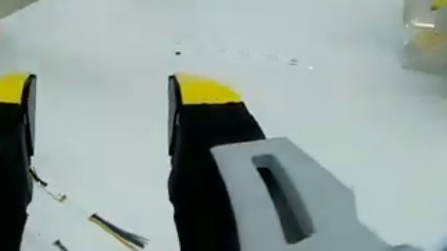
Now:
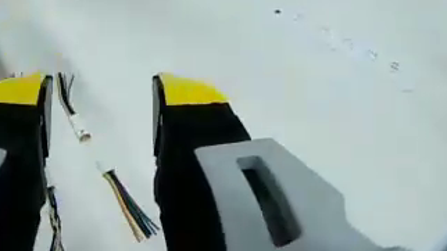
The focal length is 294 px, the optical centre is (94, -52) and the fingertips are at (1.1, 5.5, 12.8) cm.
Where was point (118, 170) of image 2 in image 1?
[99, 213]
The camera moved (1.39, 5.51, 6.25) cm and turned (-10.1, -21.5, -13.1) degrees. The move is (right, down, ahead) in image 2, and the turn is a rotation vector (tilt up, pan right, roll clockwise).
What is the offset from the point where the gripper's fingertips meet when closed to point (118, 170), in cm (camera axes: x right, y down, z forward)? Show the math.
Match in image 1: (99, 213)
Lens distortion: too large to triangulate
Depth by eye ≈ 18.7 cm
Right of the camera ≈ 1.9 cm
Down from the camera ≈ 18.0 cm
From the fingertips = (right, down, depth) - fingertips = (1.9, 18.0, 18.7) - (1.1, 5.5, 12.8) = (0.8, 12.5, 5.9) cm
Between the fingers? no
